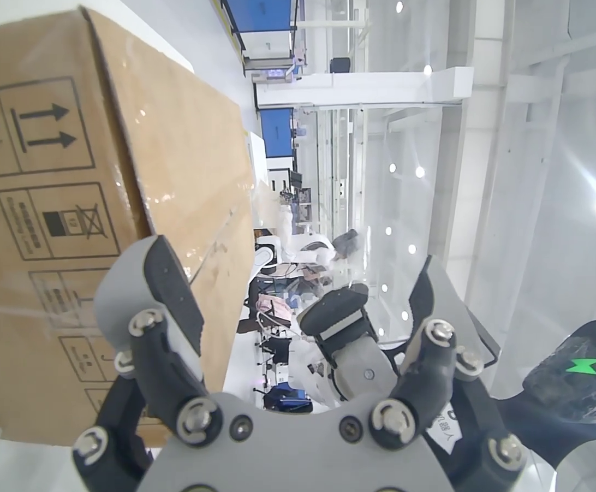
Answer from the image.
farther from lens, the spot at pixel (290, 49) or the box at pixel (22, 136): The spot at pixel (290, 49).
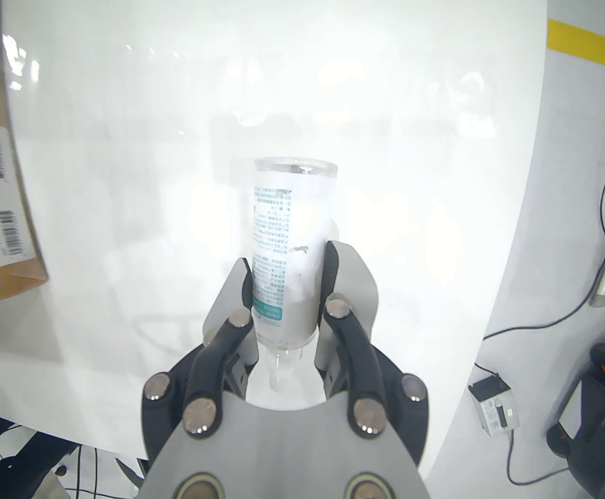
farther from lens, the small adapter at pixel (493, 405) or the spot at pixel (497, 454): The spot at pixel (497, 454).
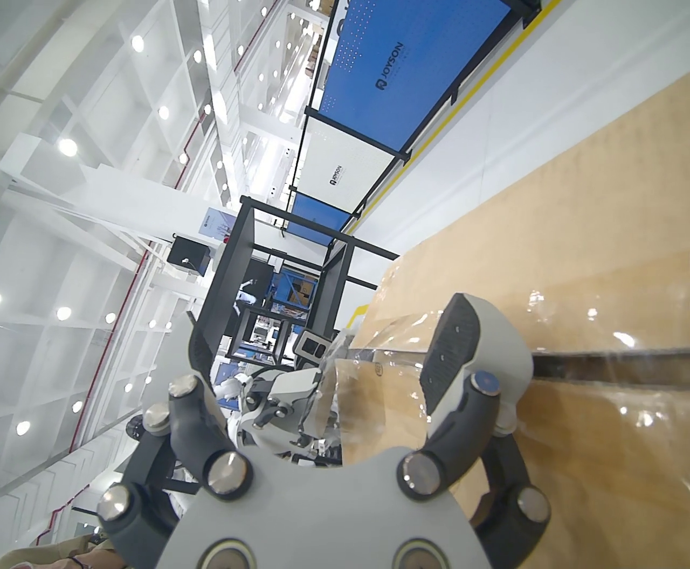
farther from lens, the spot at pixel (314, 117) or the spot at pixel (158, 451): The spot at pixel (314, 117).
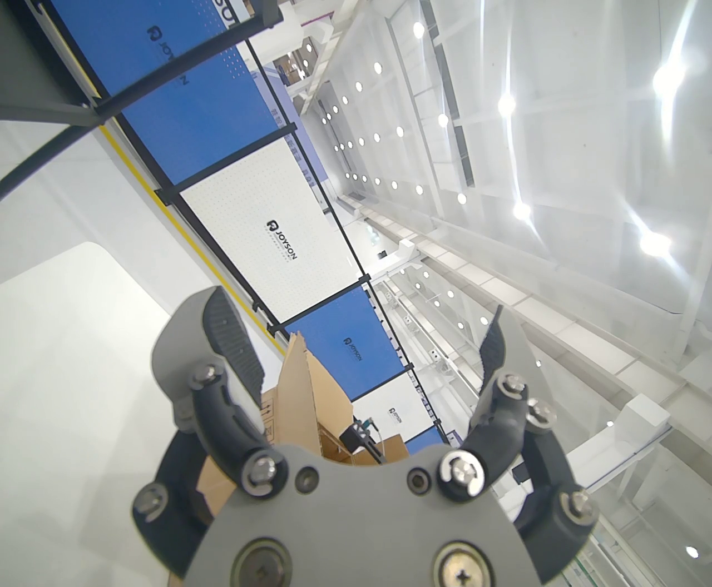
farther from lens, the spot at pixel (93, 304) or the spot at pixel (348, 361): The spot at pixel (348, 361).
